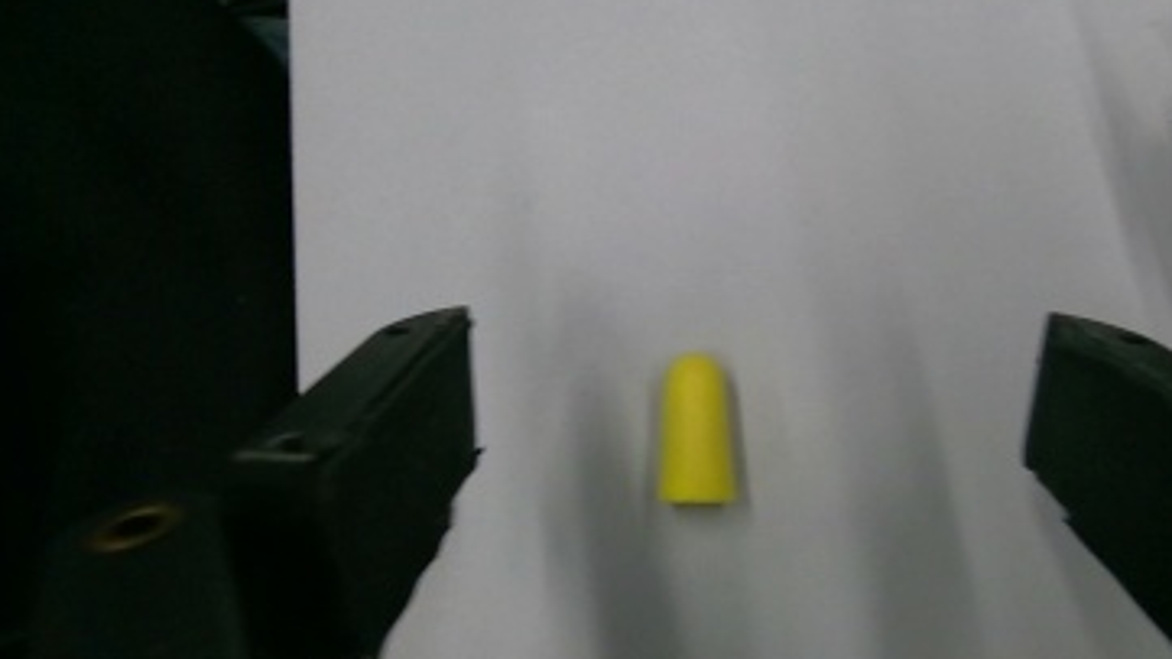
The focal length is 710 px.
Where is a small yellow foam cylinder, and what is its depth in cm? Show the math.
Position in the image: (699, 459)
Edges: (698, 355), (698, 501)
Apparent size = 501 - 355 = 146 px
True size: about 2.3 cm
Distance from the camera = focal length * true size / apparent size = 710 * 2.3 / 146 = 11.2 cm
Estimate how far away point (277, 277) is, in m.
0.174
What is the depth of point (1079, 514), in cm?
8.2
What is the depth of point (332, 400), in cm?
6.6
